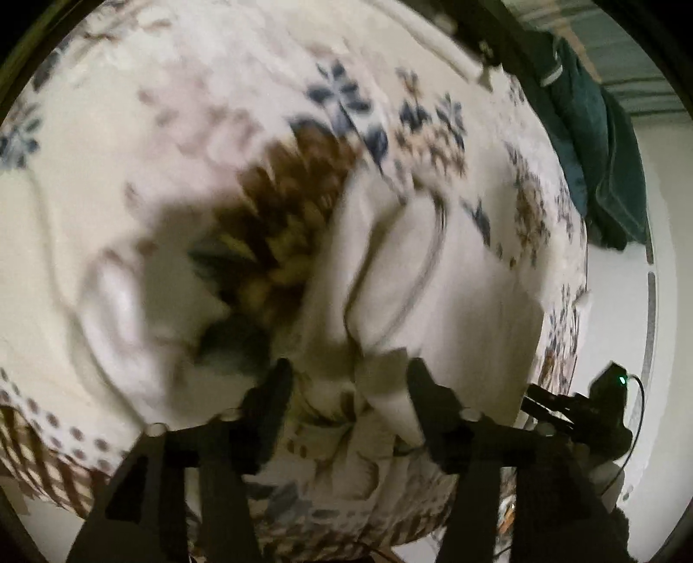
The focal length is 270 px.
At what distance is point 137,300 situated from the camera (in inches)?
4.34

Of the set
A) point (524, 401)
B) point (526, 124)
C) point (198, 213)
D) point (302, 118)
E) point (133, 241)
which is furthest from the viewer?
point (526, 124)

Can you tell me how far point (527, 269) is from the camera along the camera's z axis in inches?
13.91

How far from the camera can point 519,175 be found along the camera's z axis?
347 mm

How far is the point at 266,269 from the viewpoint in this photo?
0.154 metres

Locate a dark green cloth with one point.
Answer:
[607, 143]

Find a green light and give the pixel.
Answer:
[623,380]

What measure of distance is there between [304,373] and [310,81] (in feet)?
0.716

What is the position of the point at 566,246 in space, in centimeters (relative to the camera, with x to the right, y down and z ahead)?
(55.8, -10.9, 49.2)

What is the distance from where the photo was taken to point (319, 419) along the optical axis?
17.1cm

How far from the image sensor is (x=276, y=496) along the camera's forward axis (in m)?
0.148

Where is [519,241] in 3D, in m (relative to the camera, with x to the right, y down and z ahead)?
(0.263, -0.072, 0.336)

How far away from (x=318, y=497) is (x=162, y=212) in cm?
23.1

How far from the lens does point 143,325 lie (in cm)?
11.3

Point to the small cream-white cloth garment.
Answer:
(390,269)

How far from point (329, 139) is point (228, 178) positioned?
0.081 m

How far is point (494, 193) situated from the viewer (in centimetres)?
29.5

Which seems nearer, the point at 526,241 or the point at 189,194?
the point at 189,194

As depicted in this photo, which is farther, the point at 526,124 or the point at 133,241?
the point at 526,124

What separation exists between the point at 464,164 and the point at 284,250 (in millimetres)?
233
